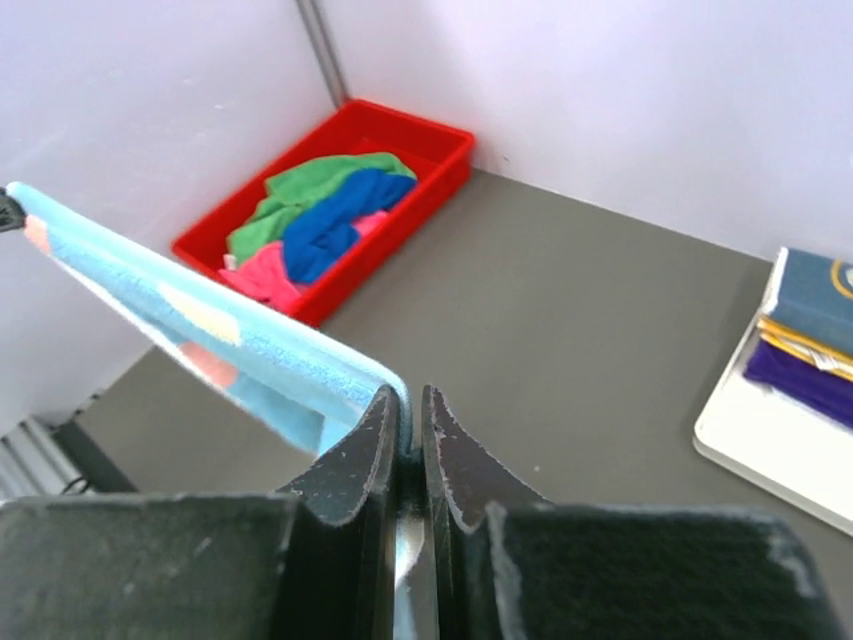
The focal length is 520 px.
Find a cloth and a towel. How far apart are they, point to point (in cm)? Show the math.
Cloth: pixel (309, 183), depth ≈ 89.6 cm
Towel: pixel (828, 394), depth ≈ 50.3 cm
Offset across the image ≈ 66.8 cm
Depth offset = 89.6 - 50.3 = 39.3 cm
Distance = sqrt(offset across the image^2 + depth offset^2) = sqrt(66.8^2 + 39.3^2) = 77.5 cm
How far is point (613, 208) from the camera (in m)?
0.773
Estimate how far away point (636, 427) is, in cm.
58.2
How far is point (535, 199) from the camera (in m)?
0.827
